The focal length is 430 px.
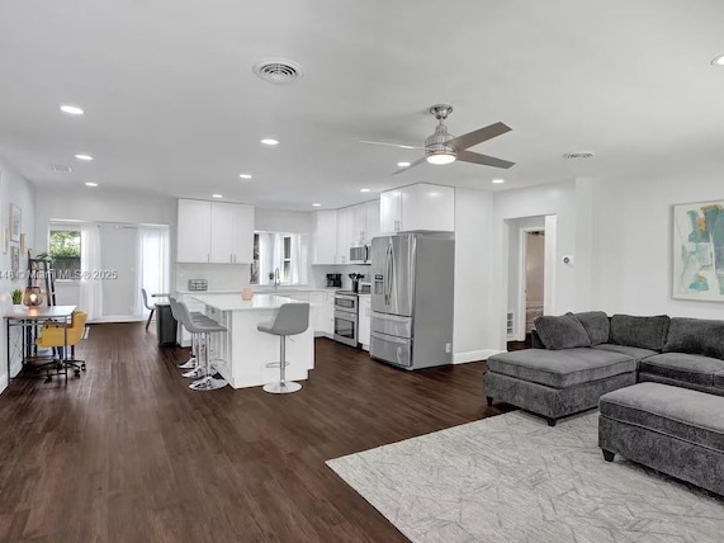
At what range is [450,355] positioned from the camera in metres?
6.20

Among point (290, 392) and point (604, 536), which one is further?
point (290, 392)

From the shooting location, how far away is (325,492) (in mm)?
2654

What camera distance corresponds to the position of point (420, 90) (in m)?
2.81

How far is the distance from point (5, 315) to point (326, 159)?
3.93m

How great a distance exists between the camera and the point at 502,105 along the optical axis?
121 inches

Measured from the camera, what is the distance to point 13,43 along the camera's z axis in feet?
7.47

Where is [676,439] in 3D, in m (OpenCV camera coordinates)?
(2.03, 1.08, 2.77)

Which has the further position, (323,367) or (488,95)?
(323,367)

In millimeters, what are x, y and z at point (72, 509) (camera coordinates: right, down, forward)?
(-1642, 1351, 2429)

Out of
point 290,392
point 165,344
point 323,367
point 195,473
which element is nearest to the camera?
point 195,473

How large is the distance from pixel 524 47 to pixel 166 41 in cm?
186

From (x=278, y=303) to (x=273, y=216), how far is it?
13.3 ft

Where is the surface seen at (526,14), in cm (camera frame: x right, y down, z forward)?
(75, -117, 198)

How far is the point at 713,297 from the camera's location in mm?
4670

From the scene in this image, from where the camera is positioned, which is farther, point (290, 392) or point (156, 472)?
point (290, 392)

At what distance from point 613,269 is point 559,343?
5.38 ft

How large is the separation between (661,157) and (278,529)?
4.85m

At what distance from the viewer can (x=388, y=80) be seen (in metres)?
2.66

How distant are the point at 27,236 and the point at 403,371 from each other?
18.8ft

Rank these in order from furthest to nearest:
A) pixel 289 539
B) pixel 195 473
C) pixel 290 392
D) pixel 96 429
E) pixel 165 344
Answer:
1. pixel 165 344
2. pixel 290 392
3. pixel 96 429
4. pixel 195 473
5. pixel 289 539

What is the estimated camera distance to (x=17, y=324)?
5.10m

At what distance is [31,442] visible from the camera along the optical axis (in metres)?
3.33
